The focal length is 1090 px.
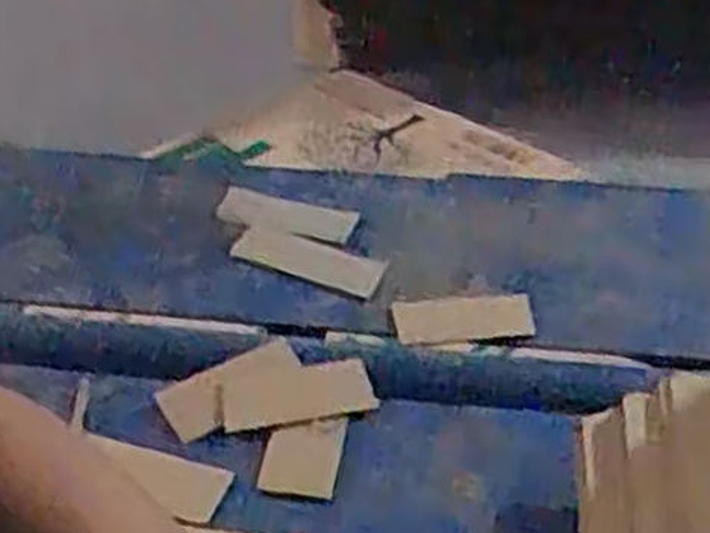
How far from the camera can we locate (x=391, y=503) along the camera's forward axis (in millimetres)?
528

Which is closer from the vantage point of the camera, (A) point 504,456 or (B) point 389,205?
(A) point 504,456

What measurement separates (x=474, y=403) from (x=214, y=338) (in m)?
0.149

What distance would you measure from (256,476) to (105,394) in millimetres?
94

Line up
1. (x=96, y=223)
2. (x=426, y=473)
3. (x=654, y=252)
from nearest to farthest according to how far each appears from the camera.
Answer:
(x=426, y=473) < (x=654, y=252) < (x=96, y=223)

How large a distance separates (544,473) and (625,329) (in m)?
0.179

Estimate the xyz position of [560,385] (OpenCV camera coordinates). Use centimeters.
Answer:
(10.5, 6.1, 57.0)

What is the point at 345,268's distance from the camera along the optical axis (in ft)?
2.226

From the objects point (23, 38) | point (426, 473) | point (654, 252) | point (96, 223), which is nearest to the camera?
point (426, 473)

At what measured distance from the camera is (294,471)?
0.541 metres

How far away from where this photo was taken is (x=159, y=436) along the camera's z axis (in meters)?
0.555

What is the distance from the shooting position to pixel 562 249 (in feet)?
2.140

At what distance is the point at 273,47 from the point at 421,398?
0.236 m

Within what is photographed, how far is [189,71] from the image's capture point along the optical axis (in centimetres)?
71.6

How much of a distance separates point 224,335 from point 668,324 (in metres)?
0.262

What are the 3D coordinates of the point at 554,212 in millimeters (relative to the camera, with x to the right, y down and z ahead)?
(114, -31, 631)

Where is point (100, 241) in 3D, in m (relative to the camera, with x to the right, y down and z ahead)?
(-0.159, -0.015, 0.675)

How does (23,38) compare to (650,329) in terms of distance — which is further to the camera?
(23,38)

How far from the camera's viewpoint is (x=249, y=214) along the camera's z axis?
70.5 centimetres

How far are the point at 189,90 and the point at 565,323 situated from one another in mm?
290

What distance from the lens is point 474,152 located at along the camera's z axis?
62.3 cm

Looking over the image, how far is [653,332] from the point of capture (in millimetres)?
668

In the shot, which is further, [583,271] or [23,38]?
[23,38]
